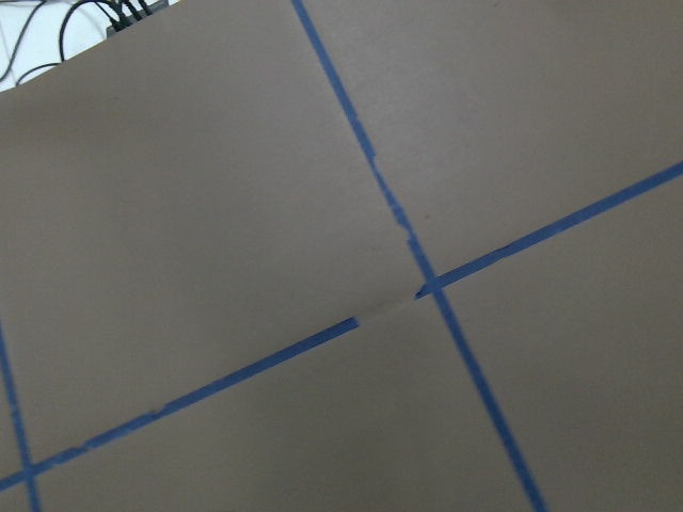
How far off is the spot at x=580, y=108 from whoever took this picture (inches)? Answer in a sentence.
The camera sees the spot at x=580, y=108 at a depth of 17.1 in.
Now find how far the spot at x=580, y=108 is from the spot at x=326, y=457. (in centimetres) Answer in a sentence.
Measured point to point, the spot at x=326, y=457 and the spot at x=580, y=108 are 37.0 cm apart.
